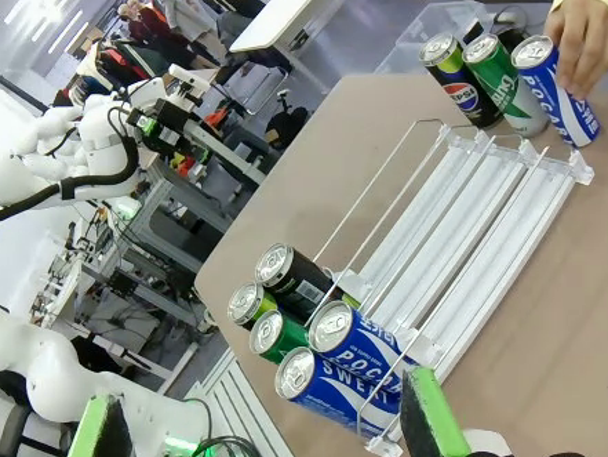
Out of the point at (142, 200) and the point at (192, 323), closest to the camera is the point at (142, 200).
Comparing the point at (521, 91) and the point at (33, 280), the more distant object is the point at (33, 280).
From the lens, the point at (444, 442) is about 0.10 m away.
